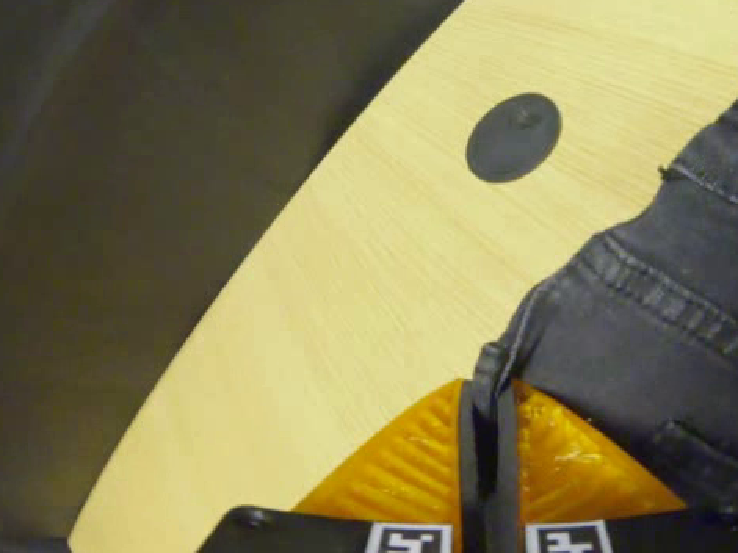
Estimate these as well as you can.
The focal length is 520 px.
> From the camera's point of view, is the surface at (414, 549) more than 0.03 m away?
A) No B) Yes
B)
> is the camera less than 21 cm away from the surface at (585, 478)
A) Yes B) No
A)
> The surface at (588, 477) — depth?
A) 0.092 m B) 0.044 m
A)
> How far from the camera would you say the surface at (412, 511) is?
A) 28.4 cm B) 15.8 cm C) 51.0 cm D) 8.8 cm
D)
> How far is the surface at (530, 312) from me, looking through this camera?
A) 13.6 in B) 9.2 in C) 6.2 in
C)
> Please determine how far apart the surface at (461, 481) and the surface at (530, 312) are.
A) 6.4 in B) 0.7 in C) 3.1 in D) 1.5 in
C)
